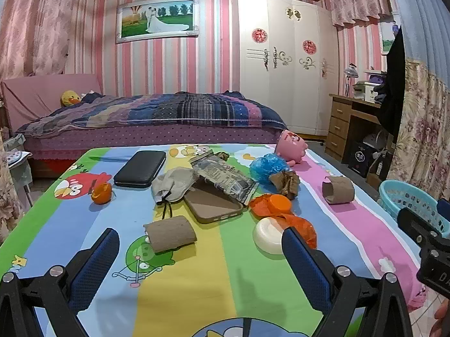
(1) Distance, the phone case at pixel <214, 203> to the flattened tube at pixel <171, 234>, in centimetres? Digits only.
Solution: 11.2
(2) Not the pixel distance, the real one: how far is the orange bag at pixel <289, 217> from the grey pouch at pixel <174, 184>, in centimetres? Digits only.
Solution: 19.5
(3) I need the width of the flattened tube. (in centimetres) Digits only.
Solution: 5.7
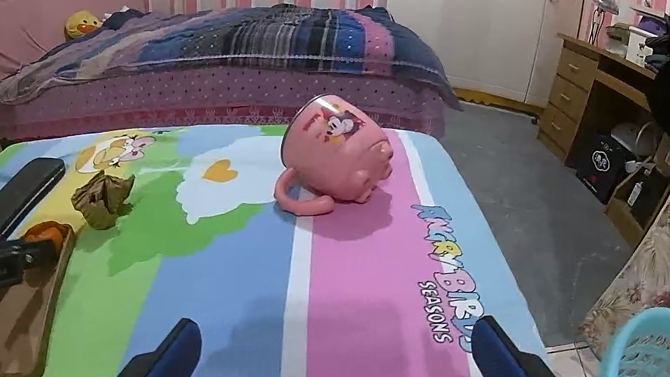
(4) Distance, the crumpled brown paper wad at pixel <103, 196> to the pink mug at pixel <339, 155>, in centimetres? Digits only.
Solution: 19.6
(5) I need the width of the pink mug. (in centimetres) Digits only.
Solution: 8.7
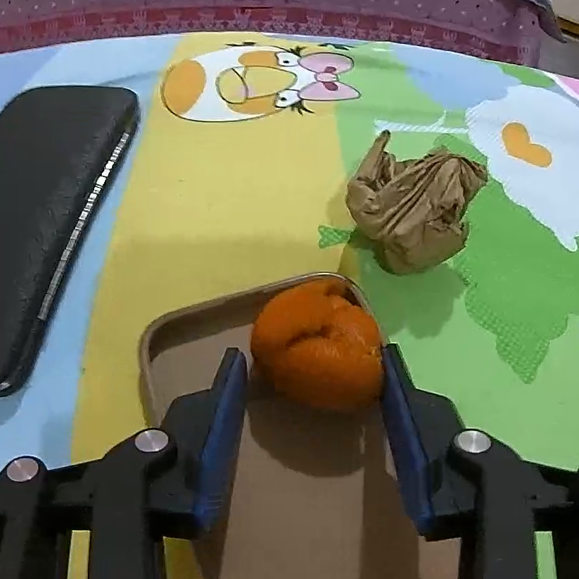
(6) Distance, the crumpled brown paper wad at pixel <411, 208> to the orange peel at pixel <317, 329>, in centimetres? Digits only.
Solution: 5.6
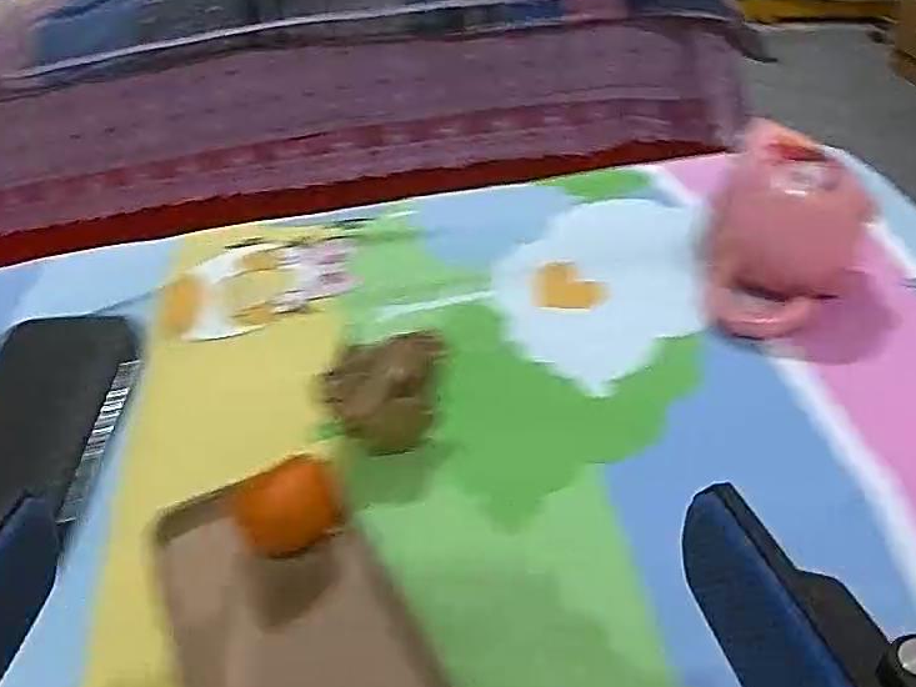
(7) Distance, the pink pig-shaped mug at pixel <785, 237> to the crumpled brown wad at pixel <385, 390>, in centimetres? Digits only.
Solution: 19.3
